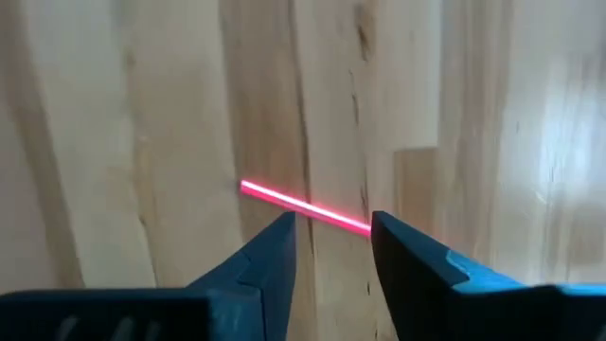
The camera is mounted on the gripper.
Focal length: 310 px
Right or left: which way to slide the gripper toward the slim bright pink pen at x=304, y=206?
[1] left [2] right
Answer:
1
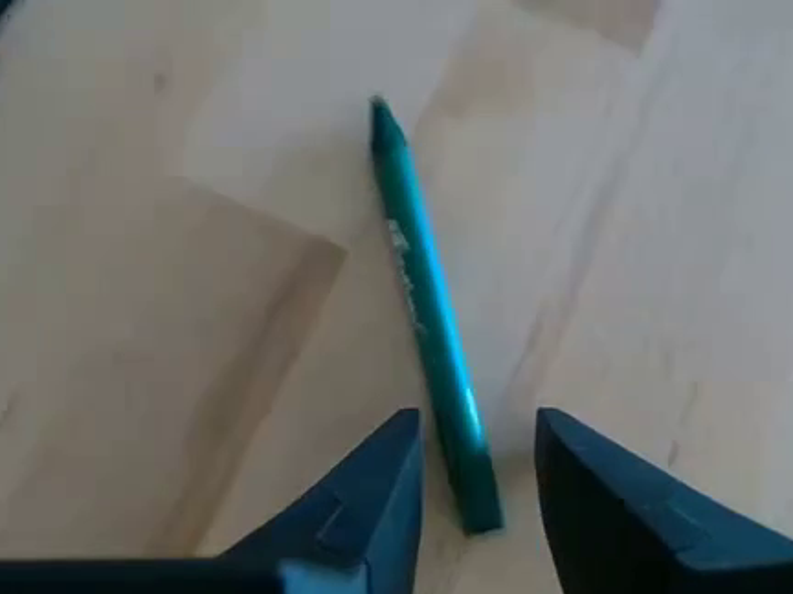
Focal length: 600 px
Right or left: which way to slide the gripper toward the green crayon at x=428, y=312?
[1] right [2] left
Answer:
2
